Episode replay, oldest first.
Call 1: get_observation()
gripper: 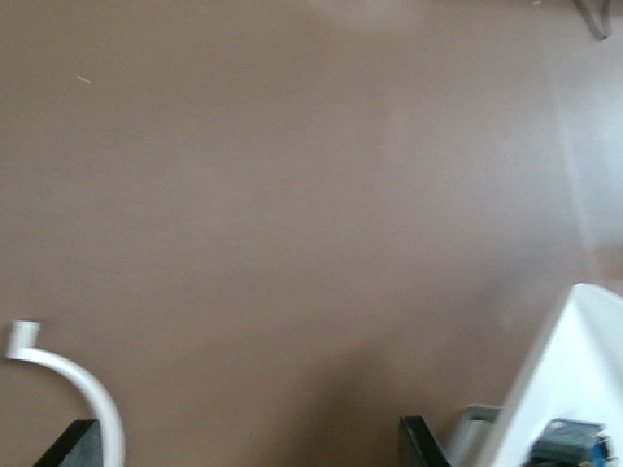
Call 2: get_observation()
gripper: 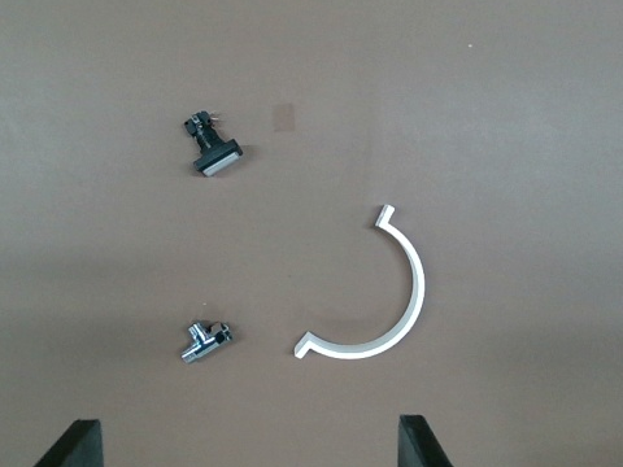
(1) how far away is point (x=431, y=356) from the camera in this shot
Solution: roughly 57.6 cm
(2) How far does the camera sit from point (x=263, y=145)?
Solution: roughly 54.6 cm
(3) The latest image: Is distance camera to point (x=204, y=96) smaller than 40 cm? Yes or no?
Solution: no
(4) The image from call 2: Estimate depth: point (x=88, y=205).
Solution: roughly 54.1 cm
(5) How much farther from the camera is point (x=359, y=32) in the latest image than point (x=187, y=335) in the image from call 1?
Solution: 12.1 cm
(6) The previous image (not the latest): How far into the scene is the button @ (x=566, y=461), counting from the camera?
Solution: roughly 40.8 cm
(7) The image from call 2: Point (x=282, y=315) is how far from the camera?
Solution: roughly 56.3 cm
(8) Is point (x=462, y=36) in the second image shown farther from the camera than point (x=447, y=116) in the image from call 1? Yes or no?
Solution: no
